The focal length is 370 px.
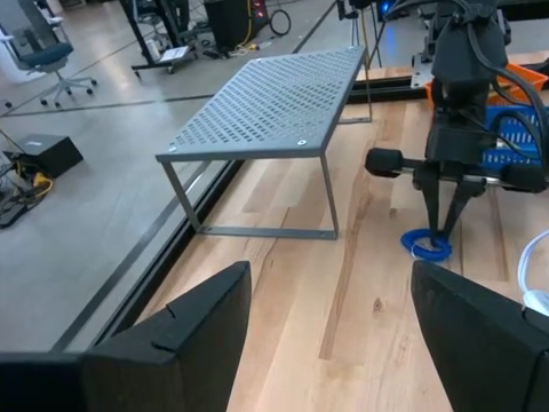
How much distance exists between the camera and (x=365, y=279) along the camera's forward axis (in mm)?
404

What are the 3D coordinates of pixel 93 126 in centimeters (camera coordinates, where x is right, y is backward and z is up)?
(-169.0, -358.5, 74.5)

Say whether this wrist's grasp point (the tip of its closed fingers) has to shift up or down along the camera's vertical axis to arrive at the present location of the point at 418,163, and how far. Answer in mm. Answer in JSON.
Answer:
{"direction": "up", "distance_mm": 70}

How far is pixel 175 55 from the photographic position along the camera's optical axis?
423.1 centimetres

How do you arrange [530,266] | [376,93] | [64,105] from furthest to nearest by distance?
[64,105], [376,93], [530,266]

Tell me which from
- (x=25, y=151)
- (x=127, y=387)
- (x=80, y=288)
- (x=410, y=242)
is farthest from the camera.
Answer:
(x=25, y=151)

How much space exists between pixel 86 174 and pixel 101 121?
39.68 inches

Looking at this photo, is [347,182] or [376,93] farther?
[376,93]

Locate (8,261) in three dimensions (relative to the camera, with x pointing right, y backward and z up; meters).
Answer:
(-1.532, -2.231, -0.321)

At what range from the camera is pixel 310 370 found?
34.2cm

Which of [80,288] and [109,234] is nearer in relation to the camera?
[80,288]

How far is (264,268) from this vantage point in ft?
1.50

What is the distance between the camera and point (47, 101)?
4444 mm

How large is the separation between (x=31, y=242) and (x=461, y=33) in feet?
8.58

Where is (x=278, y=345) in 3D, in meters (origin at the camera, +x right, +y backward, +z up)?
(0.005, -0.371, -0.140)

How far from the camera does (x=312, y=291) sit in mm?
412

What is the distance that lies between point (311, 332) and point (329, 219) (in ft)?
0.56

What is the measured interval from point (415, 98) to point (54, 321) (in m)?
1.82

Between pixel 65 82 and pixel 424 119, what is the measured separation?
4740 mm

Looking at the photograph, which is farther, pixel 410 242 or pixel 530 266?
pixel 410 242

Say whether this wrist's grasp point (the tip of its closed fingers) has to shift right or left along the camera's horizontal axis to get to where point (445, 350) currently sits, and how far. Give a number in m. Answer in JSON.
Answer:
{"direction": "right", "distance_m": 0.023}

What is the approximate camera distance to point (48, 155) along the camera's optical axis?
2867mm

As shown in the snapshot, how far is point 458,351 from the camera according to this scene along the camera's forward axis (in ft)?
0.26

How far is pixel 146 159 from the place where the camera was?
2782 mm

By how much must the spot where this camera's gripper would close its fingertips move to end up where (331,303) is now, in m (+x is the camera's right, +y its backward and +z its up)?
(0.043, -0.284, -0.085)

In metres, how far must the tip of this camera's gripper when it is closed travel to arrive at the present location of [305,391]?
0.26

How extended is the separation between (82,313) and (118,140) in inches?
72.26
